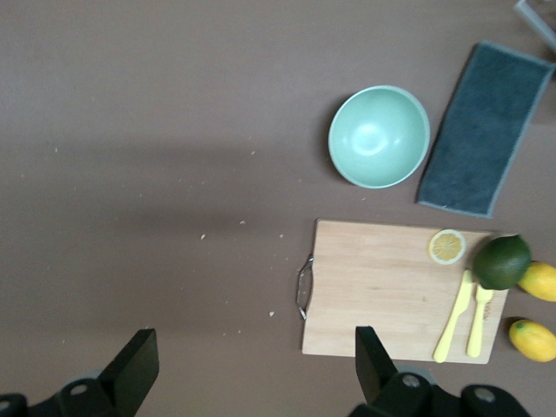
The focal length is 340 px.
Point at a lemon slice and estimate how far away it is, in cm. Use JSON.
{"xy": [446, 247], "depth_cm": 52.7}
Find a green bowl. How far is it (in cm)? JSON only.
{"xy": [379, 139], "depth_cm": 48.3}
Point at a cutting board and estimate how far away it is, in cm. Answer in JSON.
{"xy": [377, 278], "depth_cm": 53.9}
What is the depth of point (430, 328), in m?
0.564
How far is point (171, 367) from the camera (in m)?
0.581
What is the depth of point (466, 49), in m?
0.467
